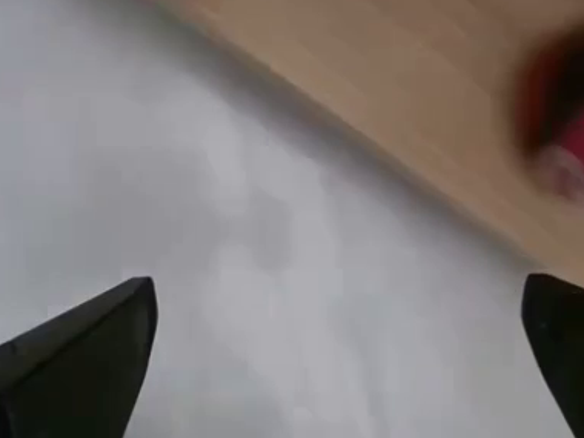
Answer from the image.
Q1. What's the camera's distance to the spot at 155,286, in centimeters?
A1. Estimated at 20.0 centimeters.

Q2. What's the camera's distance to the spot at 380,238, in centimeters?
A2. Estimated at 22.4 centimeters.

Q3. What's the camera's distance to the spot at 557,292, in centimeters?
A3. Estimated at 9.5 centimeters.

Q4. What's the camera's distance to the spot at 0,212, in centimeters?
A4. Estimated at 18.3 centimeters.

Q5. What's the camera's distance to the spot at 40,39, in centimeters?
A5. Estimated at 18.1 centimeters.

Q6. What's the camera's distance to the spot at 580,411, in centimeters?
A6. Estimated at 8.9 centimeters.

